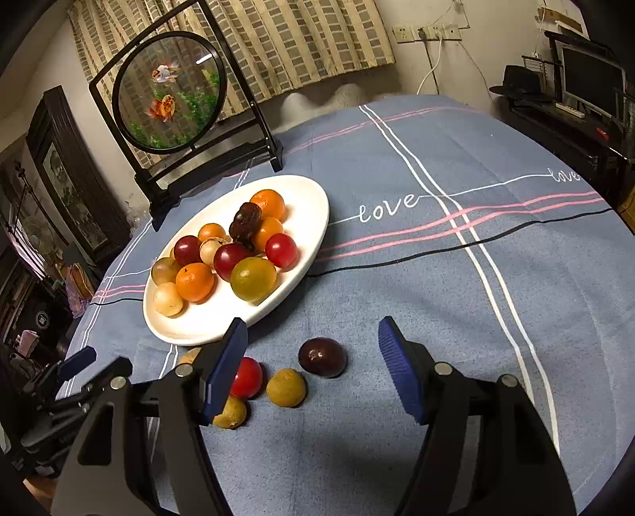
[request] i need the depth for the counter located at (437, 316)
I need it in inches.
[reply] 5.9 in
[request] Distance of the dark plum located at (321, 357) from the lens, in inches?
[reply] 5.5 in
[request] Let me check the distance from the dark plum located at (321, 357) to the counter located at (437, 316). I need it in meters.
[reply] 0.083 m
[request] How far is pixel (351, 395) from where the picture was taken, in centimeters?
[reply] 13.7 cm
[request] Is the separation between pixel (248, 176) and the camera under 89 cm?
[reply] yep
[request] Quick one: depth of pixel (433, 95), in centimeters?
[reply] 46.8 cm
